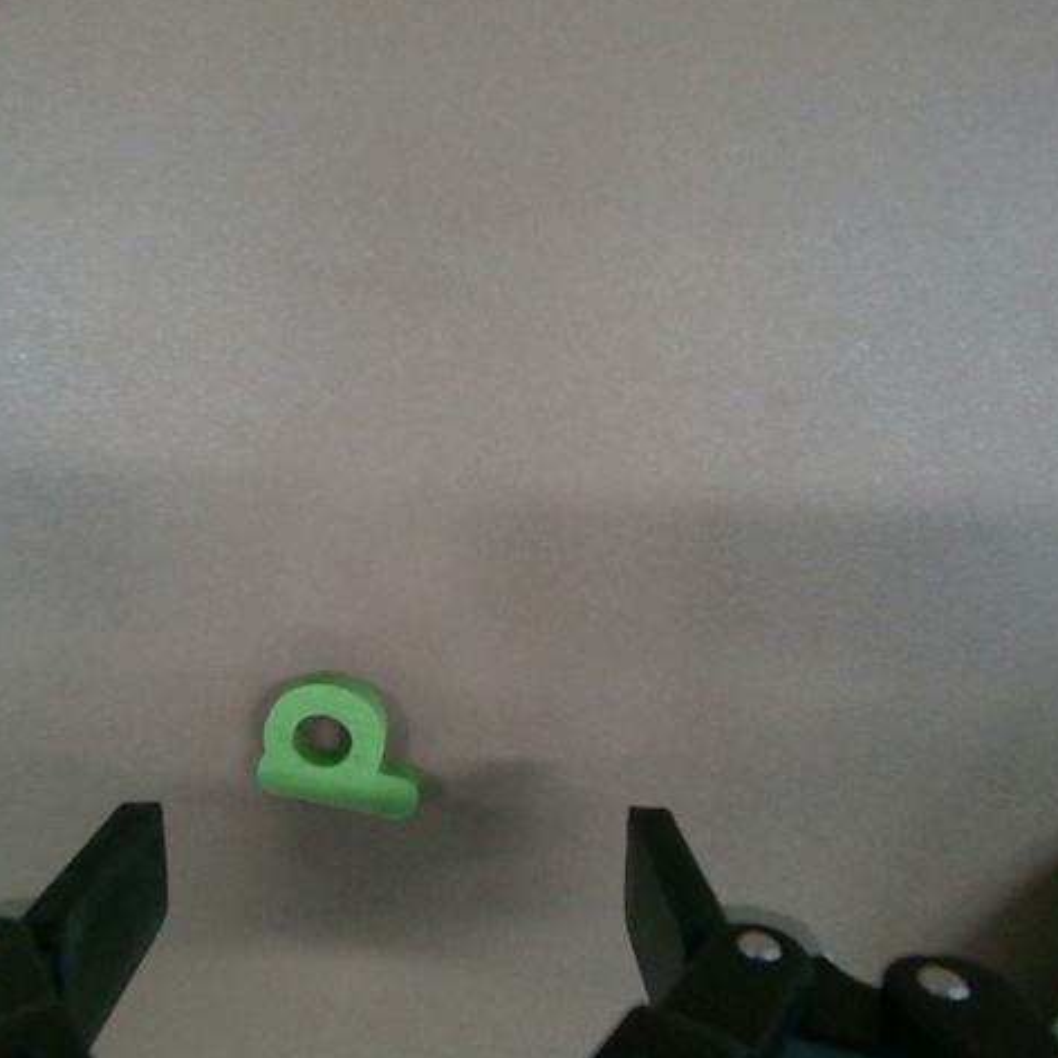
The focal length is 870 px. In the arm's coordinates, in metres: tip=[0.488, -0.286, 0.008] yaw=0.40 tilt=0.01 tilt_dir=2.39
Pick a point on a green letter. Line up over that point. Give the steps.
Green letter: at (332, 747)
Spot straight below the gripper: (399, 826)
Error right in the picture ≈ -0.013 m
Error up in the picture ≈ 0.018 m
Picture right, in the arm's axes = (cos(yaw), sin(yaw)) = (cos(0.40), sin(0.40)) = (0.921, 0.389)
Picture up, in the arm's axes = (-sin(yaw), cos(yaw)) = (-0.389, 0.921)
Move = error right × picture right + error up × picture up = -0.013 × (0.921, 0.389) + 0.018 × (-0.389, 0.921) = (-0.019, 0.012) m
Target = tip + move = (0.488, -0.286) + (-0.019, 0.012) = (0.469, -0.274) m
Length of the move = √((-0.019)² + 0.012²) = 0.022 m
Lined up already (within 0.02 m)? 0.022 ≥ 0.02, so no
